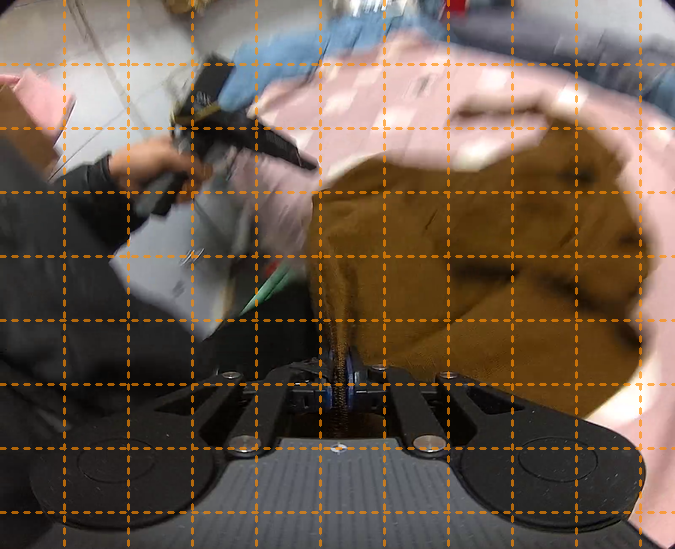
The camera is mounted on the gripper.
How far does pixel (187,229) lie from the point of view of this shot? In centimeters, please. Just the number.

117.3

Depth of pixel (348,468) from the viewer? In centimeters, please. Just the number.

4.9

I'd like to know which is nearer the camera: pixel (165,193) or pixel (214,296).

pixel (165,193)

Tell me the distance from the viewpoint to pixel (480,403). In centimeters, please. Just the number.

7.6

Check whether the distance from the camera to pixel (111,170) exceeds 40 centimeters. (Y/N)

N.

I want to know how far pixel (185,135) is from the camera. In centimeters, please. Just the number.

26.9

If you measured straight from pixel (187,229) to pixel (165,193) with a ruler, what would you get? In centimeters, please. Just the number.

101.7

